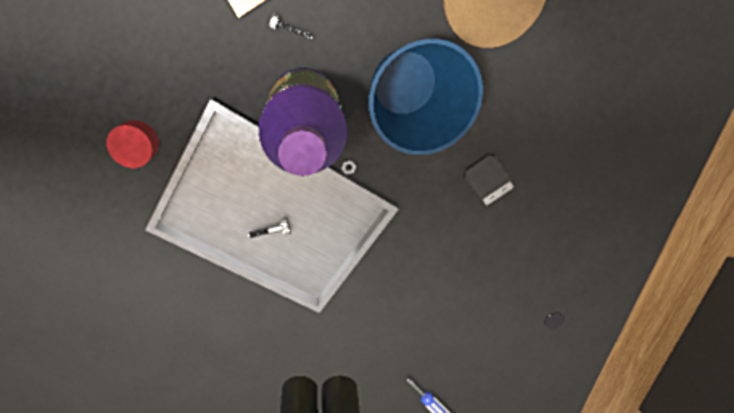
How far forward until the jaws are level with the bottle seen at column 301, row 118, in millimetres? 222 mm
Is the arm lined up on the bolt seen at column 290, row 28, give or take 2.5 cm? No
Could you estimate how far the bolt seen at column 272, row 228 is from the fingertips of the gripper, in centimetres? 37.3 cm
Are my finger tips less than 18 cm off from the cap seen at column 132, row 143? No
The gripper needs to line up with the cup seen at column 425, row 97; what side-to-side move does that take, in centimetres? 10.5 cm to the right
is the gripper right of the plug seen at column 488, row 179 No
